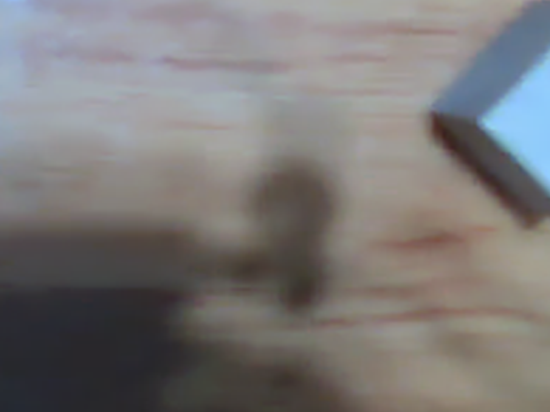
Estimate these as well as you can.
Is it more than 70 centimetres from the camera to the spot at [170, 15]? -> no
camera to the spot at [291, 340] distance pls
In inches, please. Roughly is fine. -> 17
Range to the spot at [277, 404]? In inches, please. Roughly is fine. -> 17
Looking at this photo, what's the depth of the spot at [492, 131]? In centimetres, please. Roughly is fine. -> 39
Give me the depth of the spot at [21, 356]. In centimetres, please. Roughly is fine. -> 42
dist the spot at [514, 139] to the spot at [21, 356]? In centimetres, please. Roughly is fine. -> 17
